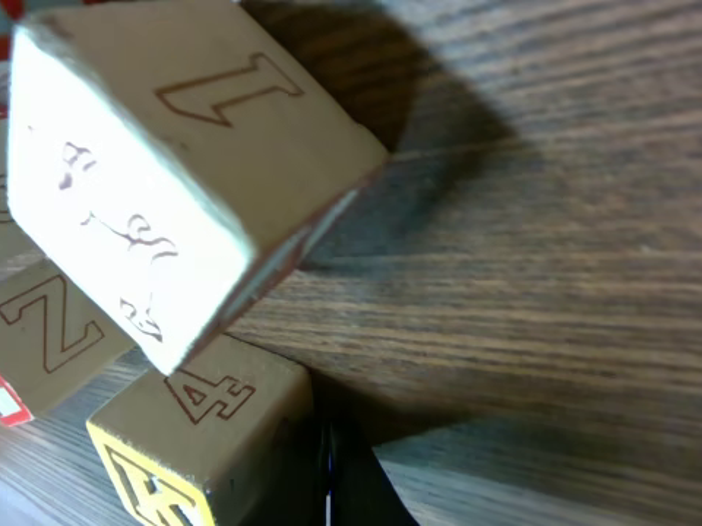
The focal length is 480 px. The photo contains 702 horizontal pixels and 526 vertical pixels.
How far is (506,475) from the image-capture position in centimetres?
8.0

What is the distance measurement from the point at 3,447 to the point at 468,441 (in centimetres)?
32.0

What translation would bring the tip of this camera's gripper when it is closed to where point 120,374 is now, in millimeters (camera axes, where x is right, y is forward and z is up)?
(-64, 44, 1)

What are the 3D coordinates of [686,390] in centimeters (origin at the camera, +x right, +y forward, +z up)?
(4.0, 5.8, -1.5)

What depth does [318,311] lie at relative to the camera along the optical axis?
0.083 metres

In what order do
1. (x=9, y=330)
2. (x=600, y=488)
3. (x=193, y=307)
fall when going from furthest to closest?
1. (x=9, y=330)
2. (x=600, y=488)
3. (x=193, y=307)

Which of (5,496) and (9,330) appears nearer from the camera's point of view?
(9,330)

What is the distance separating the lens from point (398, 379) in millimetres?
81

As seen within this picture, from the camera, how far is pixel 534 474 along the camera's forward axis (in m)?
0.077

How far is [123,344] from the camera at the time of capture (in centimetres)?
11.6

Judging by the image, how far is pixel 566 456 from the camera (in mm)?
72

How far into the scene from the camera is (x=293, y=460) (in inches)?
2.79

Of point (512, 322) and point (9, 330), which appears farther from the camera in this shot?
point (9, 330)

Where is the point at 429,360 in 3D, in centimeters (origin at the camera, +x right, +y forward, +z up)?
(1.2, 7.6, -1.5)

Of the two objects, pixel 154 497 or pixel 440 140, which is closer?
pixel 440 140

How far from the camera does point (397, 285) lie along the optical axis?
7.2cm

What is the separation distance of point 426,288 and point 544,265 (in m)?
0.017

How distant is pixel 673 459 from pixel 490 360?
0.026 meters

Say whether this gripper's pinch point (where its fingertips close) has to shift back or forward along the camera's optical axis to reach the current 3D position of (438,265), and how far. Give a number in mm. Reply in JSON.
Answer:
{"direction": "back", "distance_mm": 28}

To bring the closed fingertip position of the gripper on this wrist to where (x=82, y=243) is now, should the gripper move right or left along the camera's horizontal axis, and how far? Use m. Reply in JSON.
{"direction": "left", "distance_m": 0.025}

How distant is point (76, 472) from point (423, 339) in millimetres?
223

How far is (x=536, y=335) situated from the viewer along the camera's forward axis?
65 millimetres

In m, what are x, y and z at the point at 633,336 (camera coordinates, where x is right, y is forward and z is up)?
(0.034, 0.058, -0.009)

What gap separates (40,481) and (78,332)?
0.235 meters

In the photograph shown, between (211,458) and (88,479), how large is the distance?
0.611 ft

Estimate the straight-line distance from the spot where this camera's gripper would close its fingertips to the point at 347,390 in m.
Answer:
0.012

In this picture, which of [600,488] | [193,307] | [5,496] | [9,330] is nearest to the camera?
[193,307]
